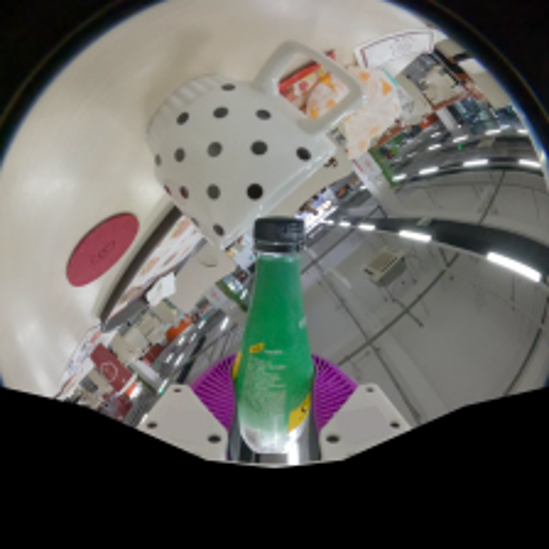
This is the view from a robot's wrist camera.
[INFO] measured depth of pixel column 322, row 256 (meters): 7.38
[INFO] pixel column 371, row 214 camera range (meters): 6.64
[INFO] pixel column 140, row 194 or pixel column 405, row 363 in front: pixel column 140, row 194
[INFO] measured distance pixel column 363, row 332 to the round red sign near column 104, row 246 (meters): 4.11
